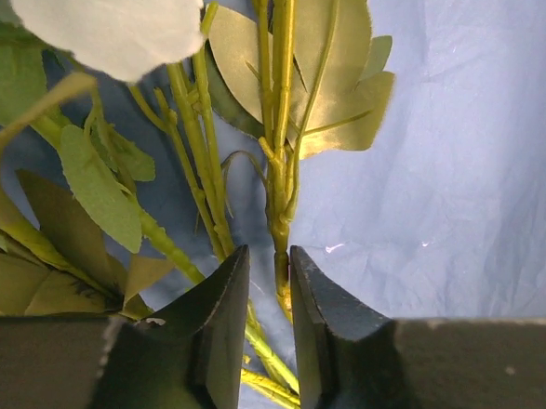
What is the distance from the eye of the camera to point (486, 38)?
151 mm

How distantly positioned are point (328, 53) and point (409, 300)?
0.142m

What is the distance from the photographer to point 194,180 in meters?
0.136

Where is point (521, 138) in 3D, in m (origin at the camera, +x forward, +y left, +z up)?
(0.177, -0.121, 0.032)

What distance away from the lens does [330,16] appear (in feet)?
0.380

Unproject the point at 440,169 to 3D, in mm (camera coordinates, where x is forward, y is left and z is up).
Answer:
(171, -79, 16)

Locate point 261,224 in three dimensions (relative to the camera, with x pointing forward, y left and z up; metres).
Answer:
(0.156, 0.005, -0.009)

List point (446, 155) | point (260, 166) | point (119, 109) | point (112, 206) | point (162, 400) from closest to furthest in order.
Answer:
point (162, 400), point (112, 206), point (119, 109), point (260, 166), point (446, 155)

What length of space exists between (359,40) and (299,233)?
82 mm

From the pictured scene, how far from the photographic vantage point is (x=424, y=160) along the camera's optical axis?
16.7 centimetres

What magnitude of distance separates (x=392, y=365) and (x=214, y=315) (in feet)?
0.163

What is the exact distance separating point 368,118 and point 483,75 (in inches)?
2.73

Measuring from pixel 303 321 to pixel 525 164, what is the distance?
161mm

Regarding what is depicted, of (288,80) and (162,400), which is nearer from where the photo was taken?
(162,400)

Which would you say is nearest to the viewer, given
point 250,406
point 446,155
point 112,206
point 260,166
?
point 112,206

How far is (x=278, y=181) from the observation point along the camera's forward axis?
13.3 cm

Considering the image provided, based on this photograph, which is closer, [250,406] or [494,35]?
[494,35]

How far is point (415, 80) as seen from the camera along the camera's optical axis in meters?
0.150

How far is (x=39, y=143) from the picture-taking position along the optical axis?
123 millimetres

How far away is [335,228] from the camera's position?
0.551 ft

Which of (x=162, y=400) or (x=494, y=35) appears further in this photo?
(x=494, y=35)

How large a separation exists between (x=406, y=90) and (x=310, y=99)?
0.165ft

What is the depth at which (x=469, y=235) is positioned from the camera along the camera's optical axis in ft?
0.630
